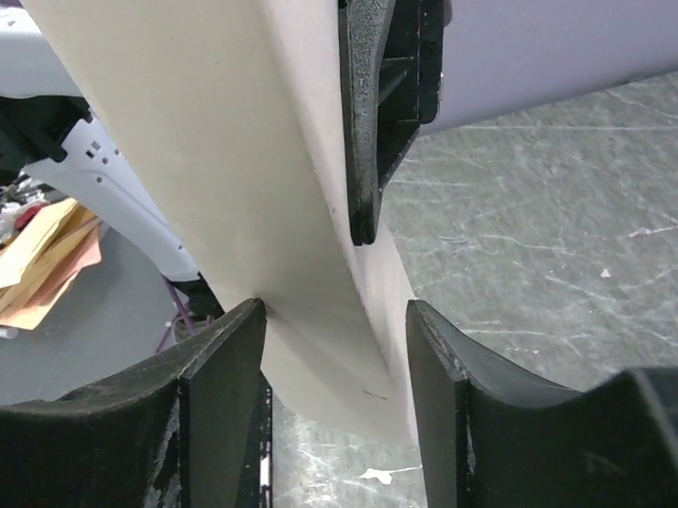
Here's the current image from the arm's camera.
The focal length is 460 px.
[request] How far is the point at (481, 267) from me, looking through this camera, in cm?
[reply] I'd say 60.2 centimeters.
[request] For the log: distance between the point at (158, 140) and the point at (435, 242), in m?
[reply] It's about 0.563 meters.
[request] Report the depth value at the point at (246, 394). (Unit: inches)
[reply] Maybe 4.6 inches.
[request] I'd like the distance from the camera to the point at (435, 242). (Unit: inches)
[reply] The depth is 25.3 inches.
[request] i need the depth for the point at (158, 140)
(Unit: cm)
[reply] Depth: 11.1 centimeters.
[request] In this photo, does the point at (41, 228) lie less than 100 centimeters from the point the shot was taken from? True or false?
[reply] True
